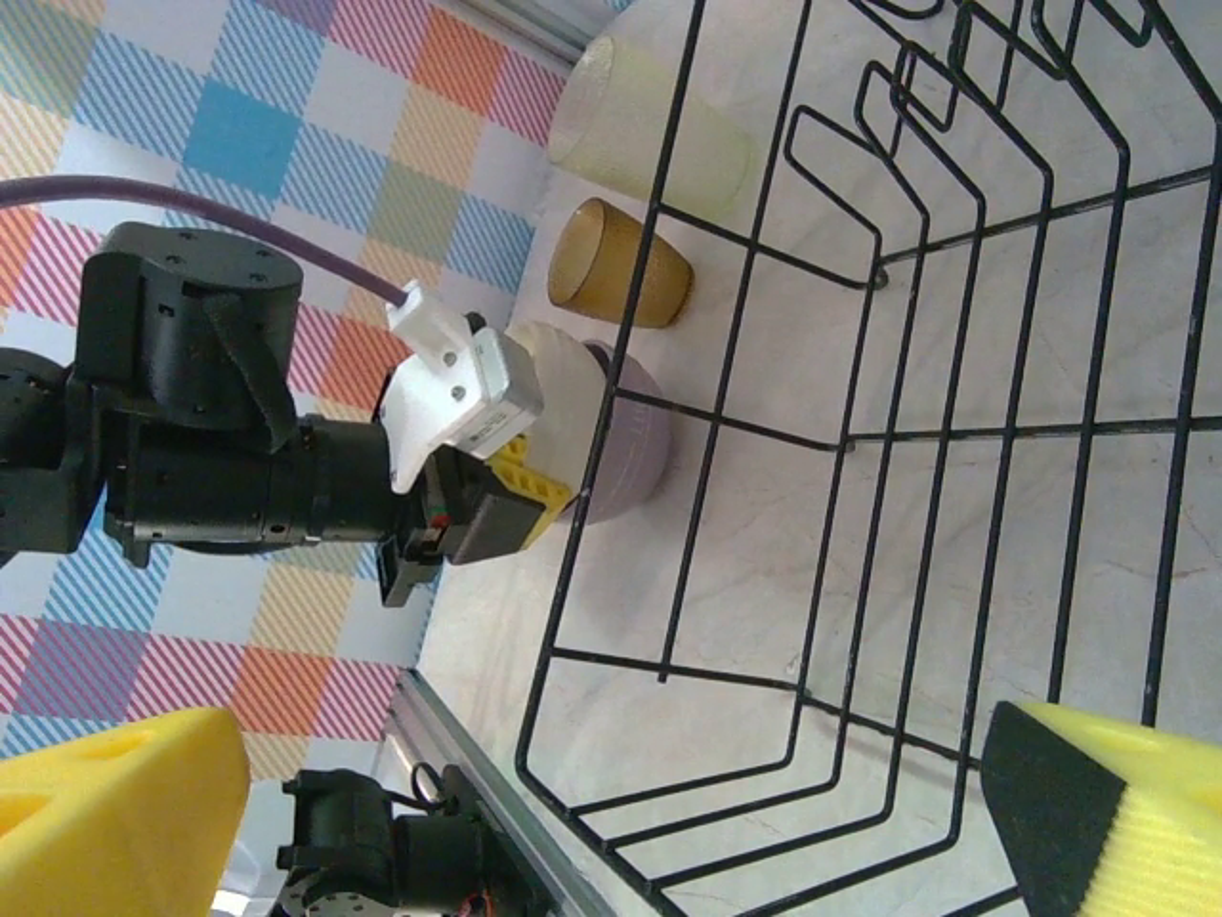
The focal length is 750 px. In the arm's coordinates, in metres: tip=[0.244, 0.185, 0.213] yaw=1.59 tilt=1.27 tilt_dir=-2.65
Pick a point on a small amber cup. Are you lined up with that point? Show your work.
Small amber cup: at (615, 264)
Going straight down, the gripper lands: right of the image
Gap right in the image: about -0.186 m
Gap up in the image: about 0.324 m
Image right, in the arm's axes = (cos(yaw), sin(yaw)) = (cos(1.59), sin(1.59)) = (-0.019, 1.000)
Image up, in the arm's axes = (-sin(yaw), cos(yaw)) = (-1.000, -0.019)
Move = gap right * image right + gap up * image up = -0.186 * (-0.019, 1.000) + 0.324 * (-1.000, -0.019) = (-0.320, -0.192) m
New position = tip + move = (0.244, 0.185) + (-0.320, -0.192) = (-0.076, -0.007) m
Length of the move = sqrt((-0.320)^2 + (-0.192)^2) = 0.373 m
Lined up (within 0.02 m)? 0.373 >= 0.02, so no
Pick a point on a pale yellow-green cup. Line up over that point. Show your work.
Pale yellow-green cup: at (650, 125)
Going straight down, the gripper lands: right of the image
Gap right in the image: about -0.123 m
Gap up in the image: about 0.372 m
Image right, in the arm's axes = (cos(yaw), sin(yaw)) = (cos(1.59), sin(1.59)) = (-0.019, 1.000)
Image up, in the arm's axes = (-sin(yaw), cos(yaw)) = (-1.000, -0.019)
Move = gap right * image right + gap up * image up = -0.123 * (-0.019, 1.000) + 0.372 * (-1.000, -0.019) = (-0.370, -0.130) m
New position = tip + move = (0.244, 0.185) + (-0.370, -0.130) = (-0.126, 0.055) m
Length of the move = sqrt((-0.370)^2 + (-0.130)^2) = 0.392 m
Lined up before moving (within 0.02 m)? 0.392 >= 0.02, so no
